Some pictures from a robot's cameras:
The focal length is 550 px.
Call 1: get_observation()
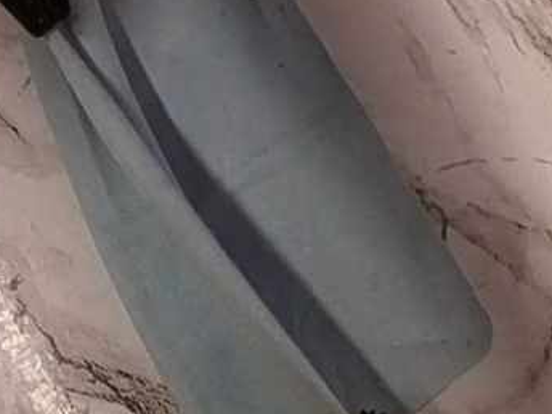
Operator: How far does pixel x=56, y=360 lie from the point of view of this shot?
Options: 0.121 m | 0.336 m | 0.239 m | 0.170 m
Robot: 0.121 m
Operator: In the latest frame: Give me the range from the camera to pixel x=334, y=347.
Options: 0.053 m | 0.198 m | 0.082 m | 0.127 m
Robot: 0.127 m
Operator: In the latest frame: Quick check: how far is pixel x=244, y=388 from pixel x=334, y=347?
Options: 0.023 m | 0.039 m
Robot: 0.023 m
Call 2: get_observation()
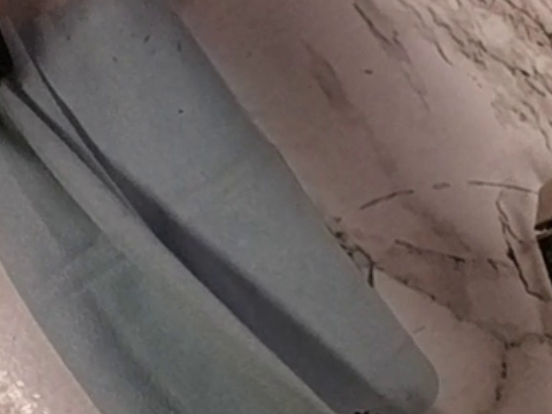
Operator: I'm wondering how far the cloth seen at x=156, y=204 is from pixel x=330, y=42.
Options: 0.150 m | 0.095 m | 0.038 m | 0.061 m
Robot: 0.061 m
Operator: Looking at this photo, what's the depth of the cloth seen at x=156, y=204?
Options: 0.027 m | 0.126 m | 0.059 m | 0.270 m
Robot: 0.126 m
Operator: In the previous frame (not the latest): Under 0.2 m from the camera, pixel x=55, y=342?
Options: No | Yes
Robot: Yes
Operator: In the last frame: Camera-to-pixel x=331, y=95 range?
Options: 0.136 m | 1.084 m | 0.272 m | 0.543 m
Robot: 0.136 m
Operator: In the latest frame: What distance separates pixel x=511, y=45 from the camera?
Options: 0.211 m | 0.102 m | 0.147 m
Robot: 0.147 m
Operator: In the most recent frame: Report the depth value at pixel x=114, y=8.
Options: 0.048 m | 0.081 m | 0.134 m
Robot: 0.134 m
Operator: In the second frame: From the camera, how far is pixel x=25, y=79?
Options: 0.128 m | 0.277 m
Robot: 0.128 m
